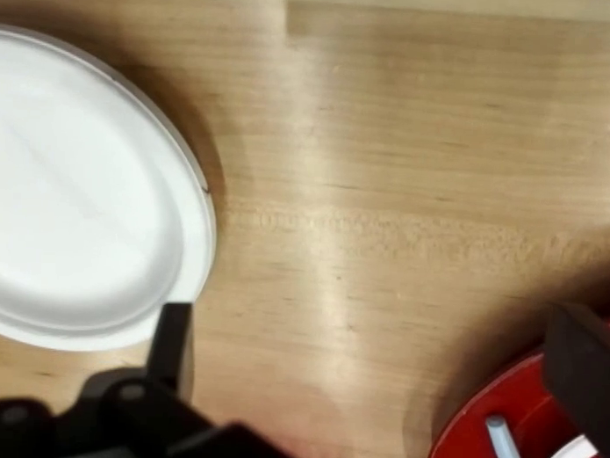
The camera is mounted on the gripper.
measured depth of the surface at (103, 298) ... 11.5 inches
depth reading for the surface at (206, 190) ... 9.5 inches
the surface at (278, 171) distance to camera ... 9.7 inches
